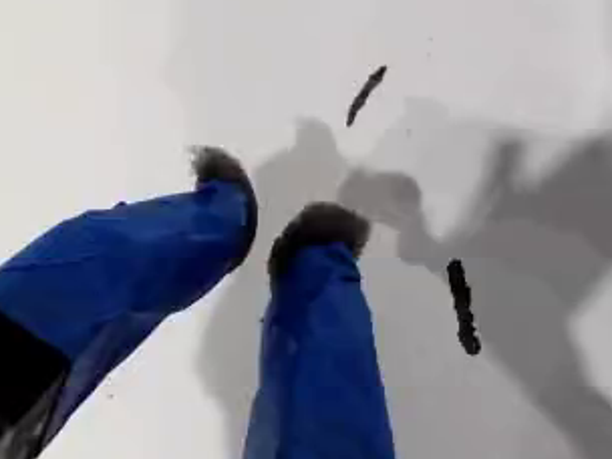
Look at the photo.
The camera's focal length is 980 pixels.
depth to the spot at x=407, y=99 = 0.183 meters
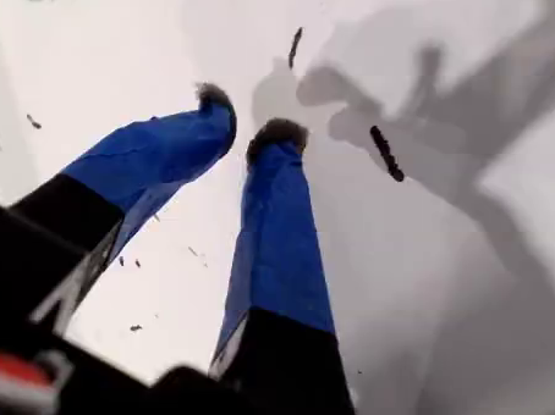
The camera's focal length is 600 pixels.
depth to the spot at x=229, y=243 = 0.213 meters
